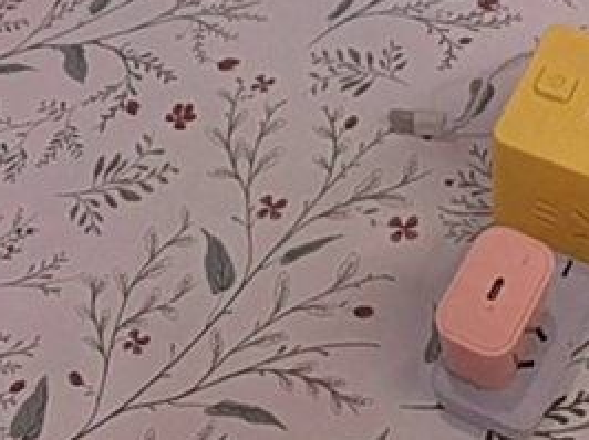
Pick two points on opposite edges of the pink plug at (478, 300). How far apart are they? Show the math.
Actual size ≈ 2.9 cm
Edges: (448, 288), (534, 324)
Apparent size = √((534 − 448)² + (324 − 288)²) = 93 px
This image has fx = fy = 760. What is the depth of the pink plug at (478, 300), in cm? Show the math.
Depth = focal length × actual size ÷ apparent size = 760 × 2.9 ÷ 93 = 23.7 cm
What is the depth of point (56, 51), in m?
0.443
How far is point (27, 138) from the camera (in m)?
0.406
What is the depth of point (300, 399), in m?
0.295
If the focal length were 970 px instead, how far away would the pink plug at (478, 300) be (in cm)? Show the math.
Depth = focal length × actual size ÷ apparent size = 970 × 2.9 ÷ 93 = 30.2 cm
